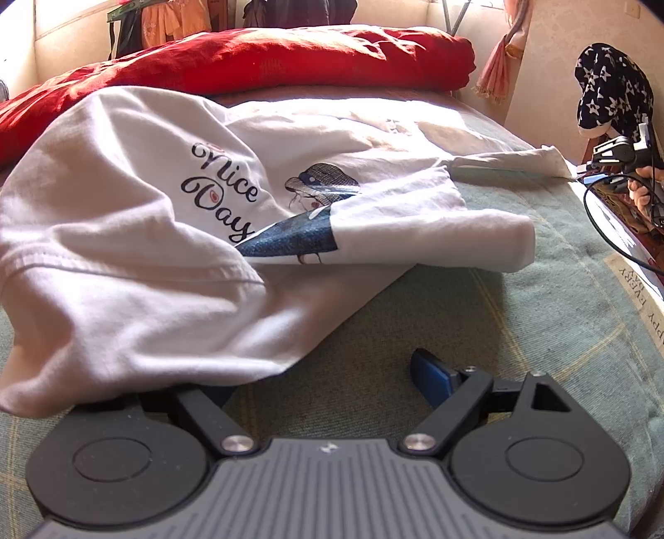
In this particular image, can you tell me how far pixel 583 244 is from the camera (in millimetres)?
265

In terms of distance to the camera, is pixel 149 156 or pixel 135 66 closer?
pixel 149 156

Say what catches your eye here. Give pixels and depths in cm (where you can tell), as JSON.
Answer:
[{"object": "red duvet", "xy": [249, 58], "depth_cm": 47.6}, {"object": "green bed cover", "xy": [519, 332], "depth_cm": 17.5}, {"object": "star-patterned garment", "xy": [610, 87]}, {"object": "white T-shirt", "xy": [166, 249], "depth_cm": 10.6}, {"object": "black cable", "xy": [595, 225]}]

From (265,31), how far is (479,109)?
1814 mm

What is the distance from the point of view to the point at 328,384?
0.484 ft

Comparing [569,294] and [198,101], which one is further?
[569,294]

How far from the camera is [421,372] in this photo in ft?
0.441

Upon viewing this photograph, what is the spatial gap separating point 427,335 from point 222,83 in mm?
581

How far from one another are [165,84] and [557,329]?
2.231 feet

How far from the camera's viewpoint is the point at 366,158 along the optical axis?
0.933ft

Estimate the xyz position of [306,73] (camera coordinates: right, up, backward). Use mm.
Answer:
(-45, 427, -534)

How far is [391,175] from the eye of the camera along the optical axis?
0.285 meters

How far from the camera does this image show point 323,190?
250 mm

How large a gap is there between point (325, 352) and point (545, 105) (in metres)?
1.824

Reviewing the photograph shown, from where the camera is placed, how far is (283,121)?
256 millimetres

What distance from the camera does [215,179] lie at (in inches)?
7.02

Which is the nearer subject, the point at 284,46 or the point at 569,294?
the point at 569,294

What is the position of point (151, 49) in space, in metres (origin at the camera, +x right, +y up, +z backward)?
(-0.560, 0.728, -0.649)
